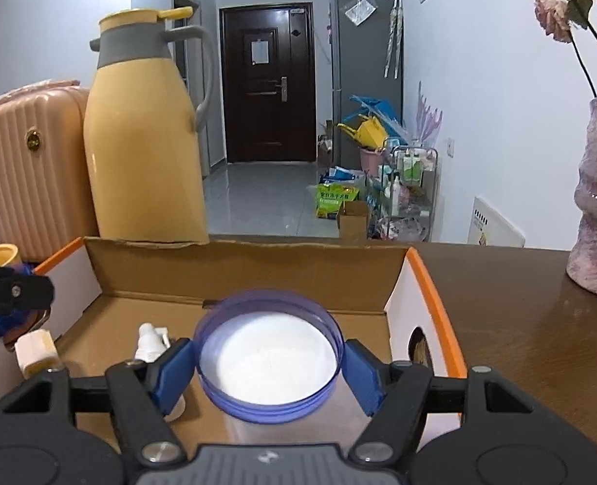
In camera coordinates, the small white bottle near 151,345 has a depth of 247 millimeters.
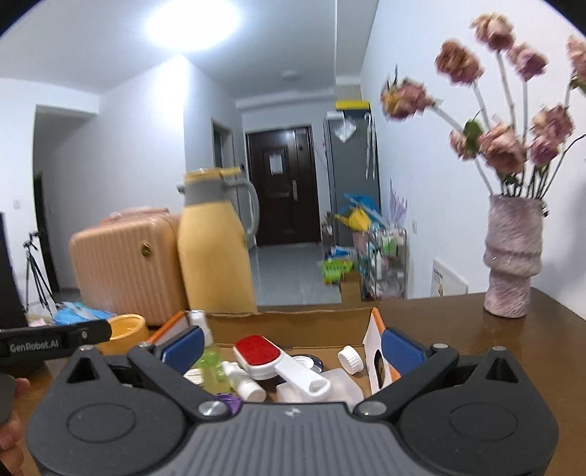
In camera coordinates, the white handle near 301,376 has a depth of 277 millimeters.
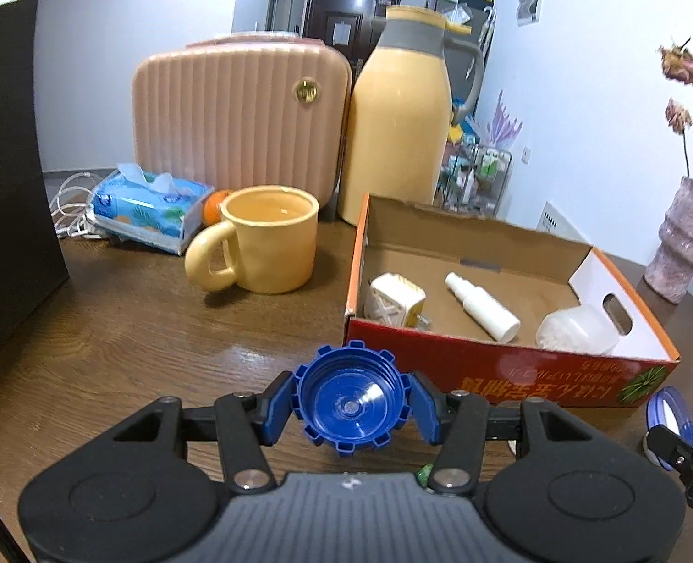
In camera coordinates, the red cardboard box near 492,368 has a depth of 217 millimeters.
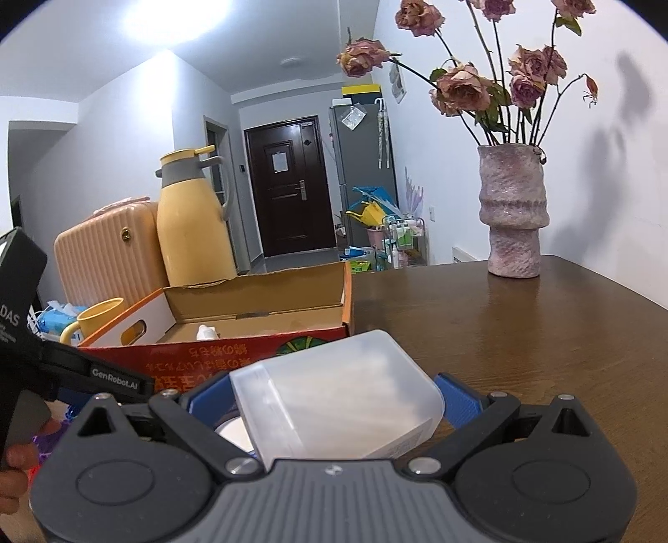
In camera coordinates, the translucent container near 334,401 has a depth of 117 millimeters.
